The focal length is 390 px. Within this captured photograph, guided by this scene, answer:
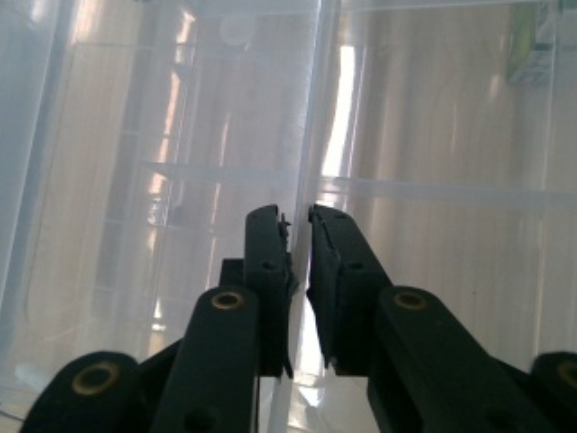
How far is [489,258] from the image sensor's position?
0.869 ft

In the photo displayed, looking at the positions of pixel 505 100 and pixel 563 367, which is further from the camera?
pixel 505 100

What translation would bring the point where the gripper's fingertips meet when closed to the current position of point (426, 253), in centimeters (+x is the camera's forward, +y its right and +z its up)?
(16.3, 9.3, -1.9)

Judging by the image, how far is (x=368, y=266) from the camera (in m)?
0.09

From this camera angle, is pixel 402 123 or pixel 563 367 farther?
pixel 402 123

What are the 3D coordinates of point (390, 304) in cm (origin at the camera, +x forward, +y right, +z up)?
(7.6, 1.9, -1.7)

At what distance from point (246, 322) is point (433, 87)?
271 millimetres

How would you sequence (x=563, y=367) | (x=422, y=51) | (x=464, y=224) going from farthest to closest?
1. (x=422, y=51)
2. (x=464, y=224)
3. (x=563, y=367)

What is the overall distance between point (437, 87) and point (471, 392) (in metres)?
0.27

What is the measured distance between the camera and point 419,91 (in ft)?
0.96

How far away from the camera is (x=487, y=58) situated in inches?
11.08

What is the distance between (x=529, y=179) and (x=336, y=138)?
12.8 centimetres

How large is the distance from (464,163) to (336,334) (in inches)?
9.07

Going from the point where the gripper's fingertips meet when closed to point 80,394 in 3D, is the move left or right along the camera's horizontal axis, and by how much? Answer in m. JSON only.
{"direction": "left", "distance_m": 0.031}

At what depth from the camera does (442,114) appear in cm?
28.7

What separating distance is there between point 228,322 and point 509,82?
0.28 m

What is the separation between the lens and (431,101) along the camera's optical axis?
29.0cm

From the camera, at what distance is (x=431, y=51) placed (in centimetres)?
29.3

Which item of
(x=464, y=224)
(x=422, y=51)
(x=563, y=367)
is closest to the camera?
(x=563, y=367)

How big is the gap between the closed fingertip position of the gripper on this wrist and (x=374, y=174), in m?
0.19

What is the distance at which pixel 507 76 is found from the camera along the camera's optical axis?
10.83 inches

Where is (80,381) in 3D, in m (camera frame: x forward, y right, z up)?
(0.057, -0.032, -0.025)

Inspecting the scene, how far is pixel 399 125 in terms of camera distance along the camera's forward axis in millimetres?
291

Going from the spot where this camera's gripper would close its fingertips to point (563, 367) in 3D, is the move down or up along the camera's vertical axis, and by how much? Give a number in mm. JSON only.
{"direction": "down", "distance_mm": 17}

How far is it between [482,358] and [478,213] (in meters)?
0.23

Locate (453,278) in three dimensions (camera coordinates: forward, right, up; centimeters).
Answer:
(26.9, 10.8, -4.1)

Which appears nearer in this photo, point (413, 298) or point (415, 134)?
point (413, 298)
